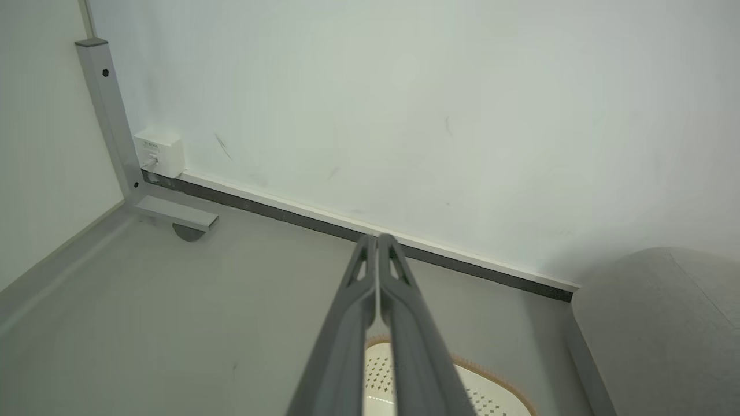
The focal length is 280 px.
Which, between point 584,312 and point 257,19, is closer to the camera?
point 257,19

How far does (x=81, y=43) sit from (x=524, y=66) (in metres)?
0.714

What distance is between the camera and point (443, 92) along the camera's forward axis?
52.7 cm

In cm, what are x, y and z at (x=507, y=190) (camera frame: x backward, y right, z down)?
(-62.9, 30.8, -6.5)

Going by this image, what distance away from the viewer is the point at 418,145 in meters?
0.594

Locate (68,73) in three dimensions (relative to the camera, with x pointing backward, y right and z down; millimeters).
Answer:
(-398, -460, -223)

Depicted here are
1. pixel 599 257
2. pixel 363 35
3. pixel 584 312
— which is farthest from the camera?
pixel 599 257

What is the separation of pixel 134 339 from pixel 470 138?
2.367 ft

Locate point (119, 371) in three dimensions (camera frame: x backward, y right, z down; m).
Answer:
(-0.427, -0.401, 0.243)

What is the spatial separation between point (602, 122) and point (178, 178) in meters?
0.947

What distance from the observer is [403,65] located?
0.509 meters

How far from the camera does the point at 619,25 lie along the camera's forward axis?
0.427 m

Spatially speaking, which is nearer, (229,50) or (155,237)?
(229,50)

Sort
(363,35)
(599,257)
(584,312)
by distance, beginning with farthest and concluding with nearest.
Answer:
(599,257) → (584,312) → (363,35)

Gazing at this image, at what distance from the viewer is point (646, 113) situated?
19.49 inches

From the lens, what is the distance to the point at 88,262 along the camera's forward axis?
0.542 metres

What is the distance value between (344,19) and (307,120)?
0.199 meters

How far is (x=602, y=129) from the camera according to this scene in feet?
1.716

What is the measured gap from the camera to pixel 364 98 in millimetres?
552

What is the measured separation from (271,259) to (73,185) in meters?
0.377

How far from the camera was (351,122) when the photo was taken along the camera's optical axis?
1.914ft

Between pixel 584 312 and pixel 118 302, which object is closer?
pixel 118 302

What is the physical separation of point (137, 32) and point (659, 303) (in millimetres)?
1088
